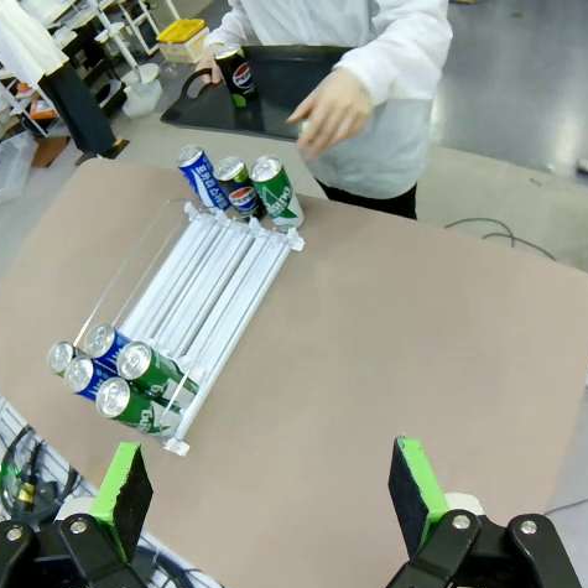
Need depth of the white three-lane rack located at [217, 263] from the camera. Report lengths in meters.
0.745 m
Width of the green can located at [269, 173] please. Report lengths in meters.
0.049 m
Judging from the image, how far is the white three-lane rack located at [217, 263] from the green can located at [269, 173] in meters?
0.186 m
